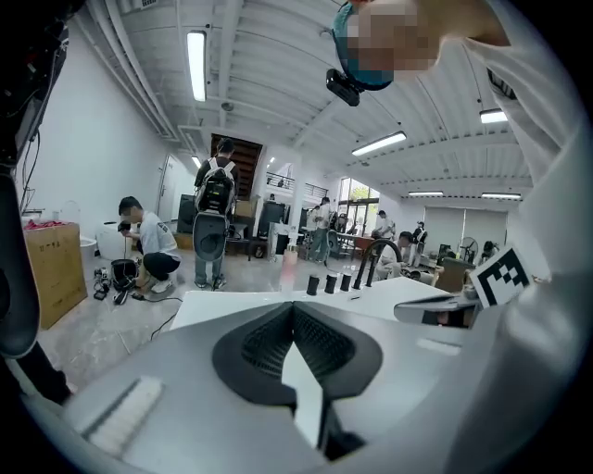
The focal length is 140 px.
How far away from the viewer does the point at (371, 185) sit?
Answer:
around 4.57m
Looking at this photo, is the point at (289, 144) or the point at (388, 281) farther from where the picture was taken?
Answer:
the point at (289, 144)
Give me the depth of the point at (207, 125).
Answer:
around 2.25m
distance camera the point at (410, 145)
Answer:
around 2.21m
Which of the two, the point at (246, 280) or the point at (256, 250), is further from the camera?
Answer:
the point at (256, 250)
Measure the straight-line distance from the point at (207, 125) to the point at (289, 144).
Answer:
around 1.95m
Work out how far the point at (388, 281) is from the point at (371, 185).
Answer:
around 4.74m
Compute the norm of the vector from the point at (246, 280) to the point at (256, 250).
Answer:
around 1.31m
